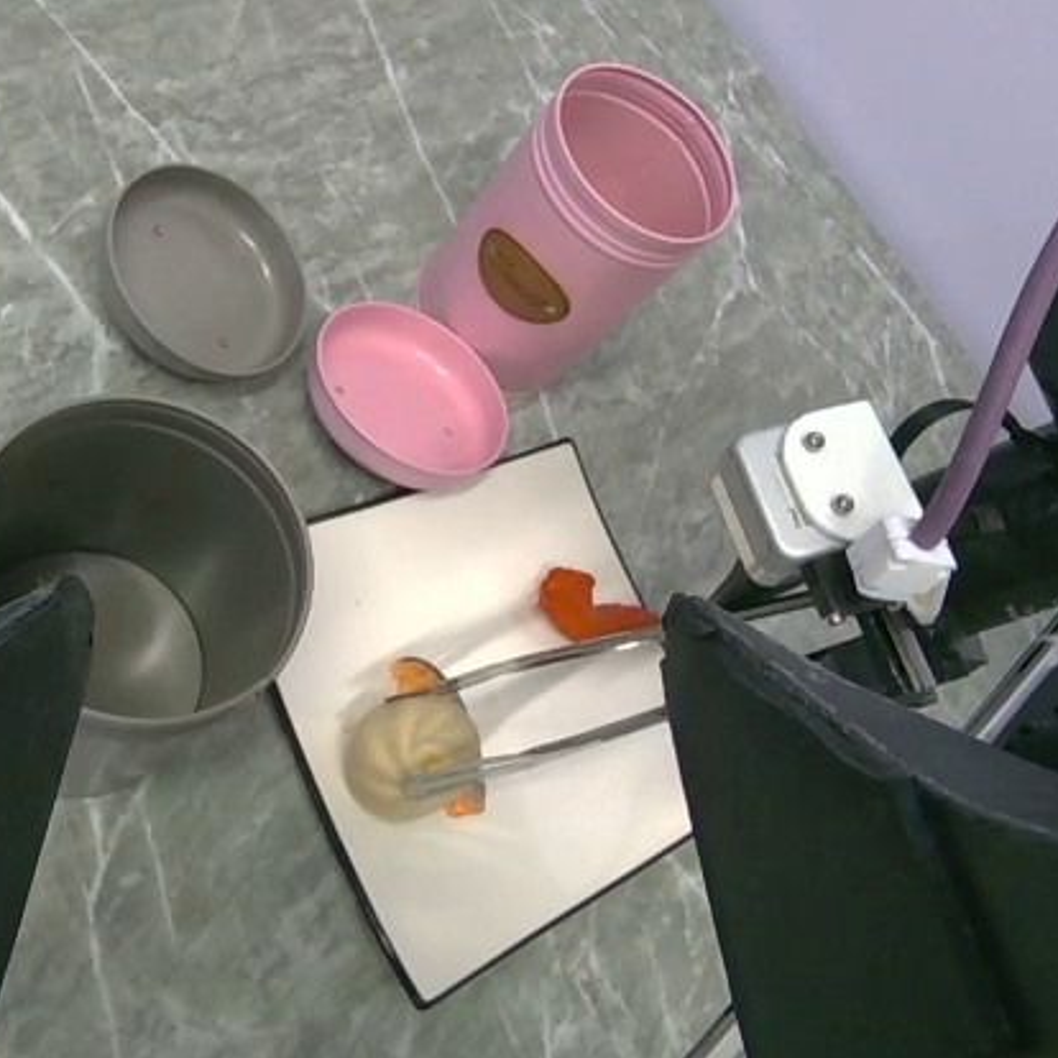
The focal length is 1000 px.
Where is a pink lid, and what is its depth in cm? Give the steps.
Pixel: (410, 394)
Edge pixels: (318, 333), (492, 463)
Span in pixels = sqrt((492 - 318)^2 + (463 - 333)^2) = 217 px
Physical span ≈ 11.3 cm
Depth = focal length * physical span / span in pixels = 1000 * 11.3 / 217 = 52.1 cm
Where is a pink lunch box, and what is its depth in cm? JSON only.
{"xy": [601, 208], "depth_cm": 45.0}
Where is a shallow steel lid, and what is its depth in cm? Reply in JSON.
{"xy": [205, 272], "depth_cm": 52.2}
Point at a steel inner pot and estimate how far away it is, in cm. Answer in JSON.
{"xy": [136, 555], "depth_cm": 43.3}
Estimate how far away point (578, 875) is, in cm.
47.1
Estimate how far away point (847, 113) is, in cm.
85.2
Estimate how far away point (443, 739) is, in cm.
42.7
